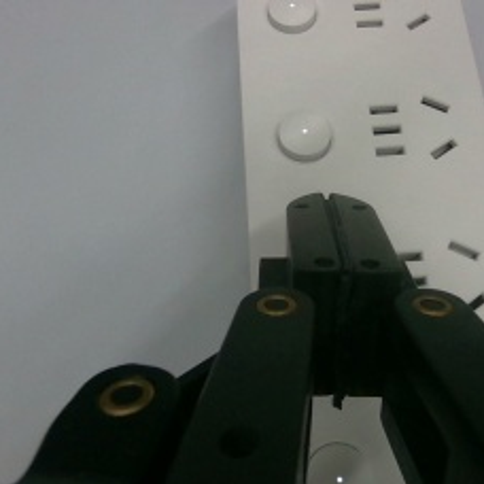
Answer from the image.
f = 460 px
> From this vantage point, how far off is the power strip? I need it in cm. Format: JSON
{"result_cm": 12.6}
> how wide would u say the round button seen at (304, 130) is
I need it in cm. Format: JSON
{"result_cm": 1.4}
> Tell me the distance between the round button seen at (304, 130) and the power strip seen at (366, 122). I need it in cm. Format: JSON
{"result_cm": 1.7}
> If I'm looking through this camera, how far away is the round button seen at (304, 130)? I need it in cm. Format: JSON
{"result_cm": 12.3}
